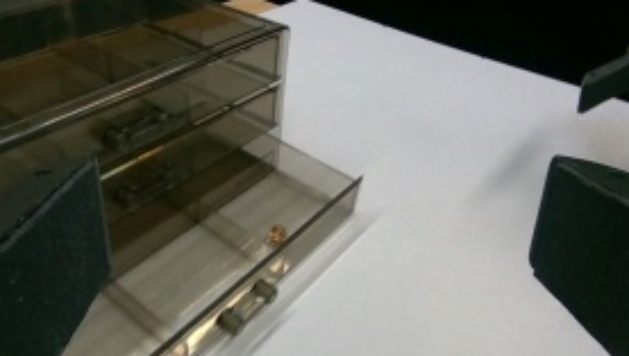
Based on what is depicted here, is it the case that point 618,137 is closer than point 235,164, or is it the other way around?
point 235,164

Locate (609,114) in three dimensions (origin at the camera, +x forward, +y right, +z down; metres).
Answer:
(0.479, 0.275, -0.059)

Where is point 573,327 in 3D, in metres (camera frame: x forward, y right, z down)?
(0.273, 0.141, 0.082)

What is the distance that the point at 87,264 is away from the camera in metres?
0.085

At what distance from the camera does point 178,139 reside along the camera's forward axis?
0.841ft

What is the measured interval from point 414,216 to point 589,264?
0.249 metres

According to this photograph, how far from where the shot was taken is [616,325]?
3.17 inches

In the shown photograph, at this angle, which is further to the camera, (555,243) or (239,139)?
(239,139)

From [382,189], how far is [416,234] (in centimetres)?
4.8

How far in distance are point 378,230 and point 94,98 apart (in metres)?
0.188

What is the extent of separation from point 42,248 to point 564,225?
8.8 cm

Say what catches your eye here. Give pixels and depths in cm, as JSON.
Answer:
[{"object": "small handle", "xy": [248, 307], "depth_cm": 23.7}]

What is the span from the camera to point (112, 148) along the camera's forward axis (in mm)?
219

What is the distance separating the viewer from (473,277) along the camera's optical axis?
0.294 meters

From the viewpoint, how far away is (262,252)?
0.286 m

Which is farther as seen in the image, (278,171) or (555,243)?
(278,171)

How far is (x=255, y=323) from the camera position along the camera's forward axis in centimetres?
25.0

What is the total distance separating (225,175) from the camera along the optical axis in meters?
0.306
